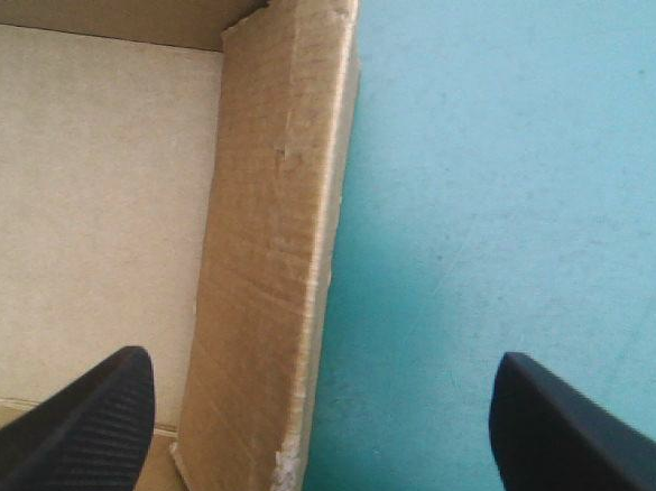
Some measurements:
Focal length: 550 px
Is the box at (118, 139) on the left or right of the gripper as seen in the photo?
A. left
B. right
A. left

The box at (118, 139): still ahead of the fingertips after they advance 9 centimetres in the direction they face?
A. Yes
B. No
A. Yes

